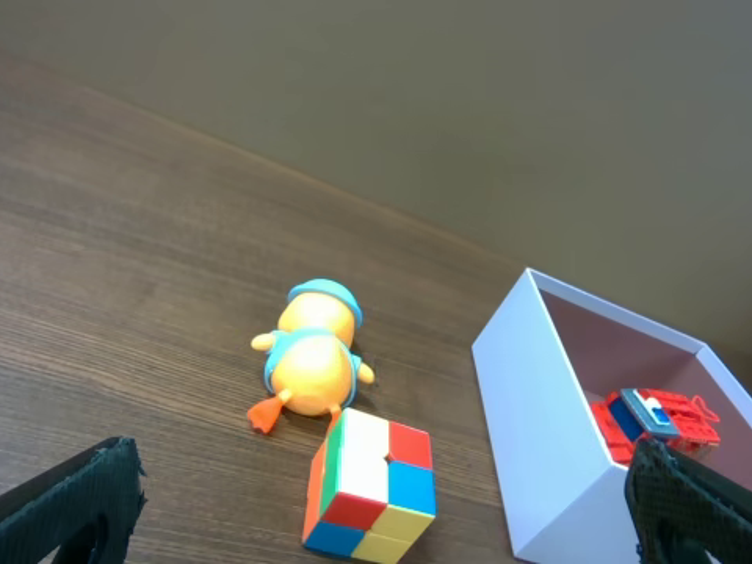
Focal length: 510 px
Please give the horizontal and the vertical move that line up the jaws with the colour cube seen at (373, 486).
[A] left 1 centimeter and down 11 centimeters [B] left 1 centimeter and up 11 centimeters
=> A
How far away along the pointing direction is the colour cube seen at (373, 486) from the gripper fingertips?
[A] 4 centimeters [B] 21 centimeters [C] 10 centimeters
=> C
Relative to my gripper, is the duck toy seen at (310, 359) on the left or the right?
[A] right [B] left
=> B
How much reach is still needed along the approach axis to get level with the duck toy seen at (310, 359)?
[A] 2 centimeters [B] 8 centimeters [C] 17 centimeters [D] 4 centimeters
=> C
